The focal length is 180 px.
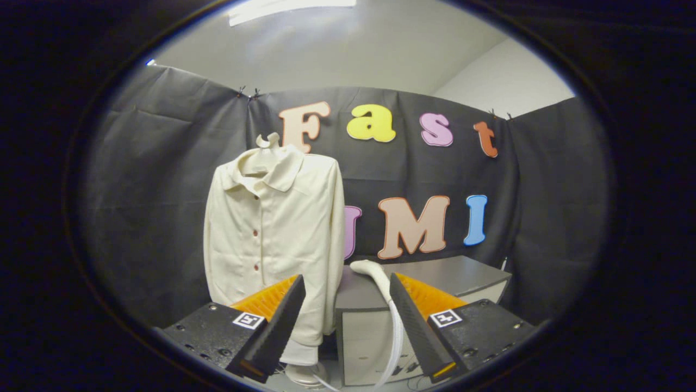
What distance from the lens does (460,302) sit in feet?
0.272

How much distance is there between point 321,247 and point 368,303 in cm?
18.5

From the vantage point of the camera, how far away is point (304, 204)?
1.270 ft

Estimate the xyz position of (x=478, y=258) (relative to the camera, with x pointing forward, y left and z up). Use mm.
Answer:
(762, -701, -351)

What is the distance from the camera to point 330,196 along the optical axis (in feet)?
1.322

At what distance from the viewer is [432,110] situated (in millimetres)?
783

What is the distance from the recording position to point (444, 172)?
76.1 centimetres

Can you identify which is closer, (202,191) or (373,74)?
(202,191)

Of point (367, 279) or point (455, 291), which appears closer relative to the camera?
point (455, 291)

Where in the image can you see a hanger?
(269, 145)

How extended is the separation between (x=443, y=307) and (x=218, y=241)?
20.58 inches

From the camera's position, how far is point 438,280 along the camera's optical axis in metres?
0.445

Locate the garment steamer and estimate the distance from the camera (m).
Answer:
(372, 275), 0.467 m

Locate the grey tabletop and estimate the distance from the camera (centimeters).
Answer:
(462, 275), 44.5 centimeters

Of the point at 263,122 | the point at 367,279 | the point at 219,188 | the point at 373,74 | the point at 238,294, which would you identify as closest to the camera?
the point at 238,294

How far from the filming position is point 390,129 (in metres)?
0.766

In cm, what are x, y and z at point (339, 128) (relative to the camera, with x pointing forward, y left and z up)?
(76.1, 6.3, 39.9)

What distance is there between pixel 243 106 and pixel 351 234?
96.5cm

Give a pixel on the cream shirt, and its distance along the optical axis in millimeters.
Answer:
(271, 239), 377 millimeters

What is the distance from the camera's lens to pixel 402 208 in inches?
29.20

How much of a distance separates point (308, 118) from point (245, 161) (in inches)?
19.27
